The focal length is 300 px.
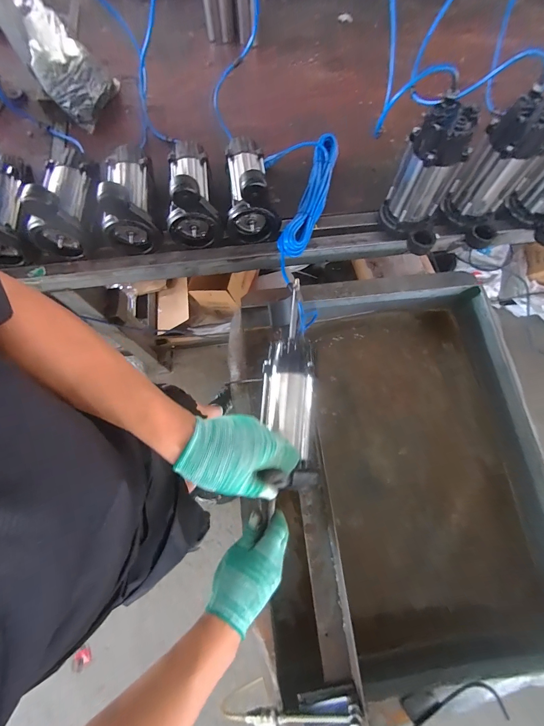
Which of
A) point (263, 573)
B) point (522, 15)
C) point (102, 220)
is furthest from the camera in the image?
point (522, 15)

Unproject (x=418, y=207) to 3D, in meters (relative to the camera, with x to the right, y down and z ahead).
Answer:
(0.319, -0.339, 0.657)

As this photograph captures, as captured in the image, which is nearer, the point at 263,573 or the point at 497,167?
the point at 263,573

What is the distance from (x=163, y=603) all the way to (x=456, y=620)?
1.100 meters

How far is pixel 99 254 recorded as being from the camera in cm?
71.4

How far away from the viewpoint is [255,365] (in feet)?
2.382

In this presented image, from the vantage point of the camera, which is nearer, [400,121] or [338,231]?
[338,231]

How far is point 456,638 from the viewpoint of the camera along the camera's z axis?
21.97 inches

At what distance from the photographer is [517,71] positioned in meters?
0.781

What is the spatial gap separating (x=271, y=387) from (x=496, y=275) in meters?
1.363

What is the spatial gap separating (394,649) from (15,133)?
59.35 inches

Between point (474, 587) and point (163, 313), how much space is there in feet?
4.323

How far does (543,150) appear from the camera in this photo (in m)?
0.546

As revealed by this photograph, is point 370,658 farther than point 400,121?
No

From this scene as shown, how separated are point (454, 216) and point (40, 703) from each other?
1932 mm

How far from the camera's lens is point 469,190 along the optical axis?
2.156 ft

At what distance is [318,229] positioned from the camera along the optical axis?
72.4 cm

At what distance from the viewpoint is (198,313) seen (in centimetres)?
133.1

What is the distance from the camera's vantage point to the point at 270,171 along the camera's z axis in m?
0.756

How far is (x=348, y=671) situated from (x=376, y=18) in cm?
156.6

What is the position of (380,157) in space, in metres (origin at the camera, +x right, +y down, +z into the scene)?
(0.286, -0.541, 0.792)

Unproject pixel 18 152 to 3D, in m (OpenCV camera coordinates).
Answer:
(-0.666, -0.553, 0.789)

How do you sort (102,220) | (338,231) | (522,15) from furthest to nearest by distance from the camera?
(522,15), (338,231), (102,220)
